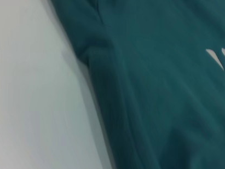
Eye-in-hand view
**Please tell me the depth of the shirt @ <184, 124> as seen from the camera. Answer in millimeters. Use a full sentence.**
The shirt @ <184, 124> is at a depth of 243 mm.

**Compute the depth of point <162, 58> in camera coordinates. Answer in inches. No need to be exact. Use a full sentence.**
The camera sees point <162, 58> at a depth of 11 in.

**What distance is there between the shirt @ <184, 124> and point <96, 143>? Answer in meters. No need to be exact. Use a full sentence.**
The real-world distance between the shirt @ <184, 124> and point <96, 143> is approximately 0.07 m.

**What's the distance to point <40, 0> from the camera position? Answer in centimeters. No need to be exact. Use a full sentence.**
The camera is separated from point <40, 0> by 25 cm.

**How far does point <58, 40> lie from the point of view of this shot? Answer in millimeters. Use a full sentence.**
The distance from the camera to point <58, 40> is 238 mm.

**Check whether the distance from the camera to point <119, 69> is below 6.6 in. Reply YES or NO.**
NO

